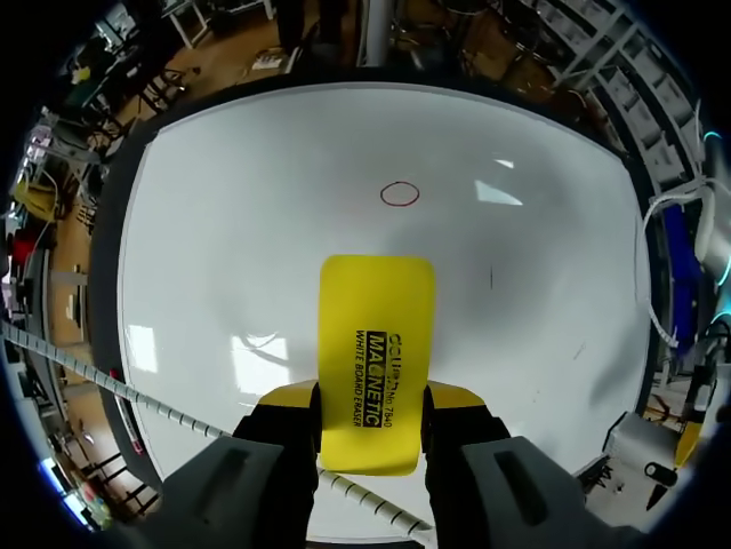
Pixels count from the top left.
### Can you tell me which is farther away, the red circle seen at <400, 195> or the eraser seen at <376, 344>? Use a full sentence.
Seen from the camera, of the red circle seen at <400, 195> and the eraser seen at <376, 344> the further one is the red circle.

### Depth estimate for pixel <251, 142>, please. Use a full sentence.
The distance from the camera to pixel <251, 142> is 0.209 metres.

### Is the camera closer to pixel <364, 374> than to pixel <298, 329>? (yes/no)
Yes

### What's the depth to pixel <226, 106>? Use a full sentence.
In this image, the depth of pixel <226, 106> is roughly 0.212 metres.

